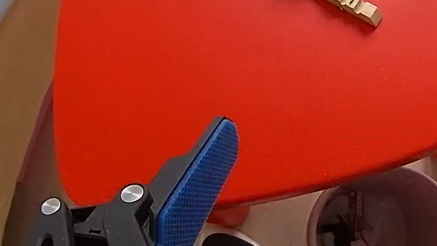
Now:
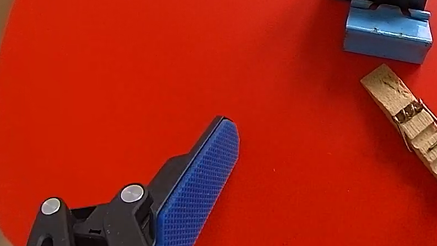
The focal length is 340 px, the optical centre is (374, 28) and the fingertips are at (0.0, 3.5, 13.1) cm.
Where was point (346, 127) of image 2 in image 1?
[306, 9]
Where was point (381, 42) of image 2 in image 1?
out of view
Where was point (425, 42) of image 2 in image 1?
out of view
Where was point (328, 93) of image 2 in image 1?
out of view
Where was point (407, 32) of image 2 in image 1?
out of view
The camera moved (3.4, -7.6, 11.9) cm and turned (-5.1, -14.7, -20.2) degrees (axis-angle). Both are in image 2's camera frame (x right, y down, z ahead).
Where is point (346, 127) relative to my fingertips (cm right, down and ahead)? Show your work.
Same point in image 1: (306, 9)
Lens distortion: small
Corrected for the turn = (306, 9) rotated by (5.1, 14.7, 20.2) degrees = (408, -28)
Disparity in y = -28 - 127 = -155 px
Pixels from centre = -28 - 28 = -56 px
Depth = (focal length * move down - pixels from centre * move ahead) / disparity = (340 * (-7.6) - (-56) * 11.9) / (-155) = (-2584 - (-666.4)) / (-155) = -1917.6 / (-155) = 12.4 cm
Right of the camera = (x - centre x) * depth / focal length = (346 - 374) * 12.4 / 340 = -1.0 cm
Down from the camera = (y - centre y) * depth / focal length = (127 - 28) * 12.4 / 340 = 3.6 cm
Offset = (right, down, depth) - fingertips = (-1.0, 3.6, 12.4) - (0.0, 3.5, 13.1) = (-1.0, 0.1, -0.7) cm
Between the fingers? yes
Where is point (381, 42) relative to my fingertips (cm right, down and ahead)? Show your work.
Same point in image 1: out of view, so can't triangulate
Depth by eye ~ 12.4 cm
Right of the camera = (x - centre x) * depth / focal length = (381 - 374) * 12.4 / 340 = 0.3 cm
Down from the camera = (y - centre y) * depth / focal length = (42 - 28) * 12.4 / 340 = 0.5 cm
Offset = (right, down, depth) - fingertips = (0.3, 0.5, 12.4) - (0.0, 3.5, 13.1) = (0.3, -3.0, -0.7) cm
Between the fingers? no
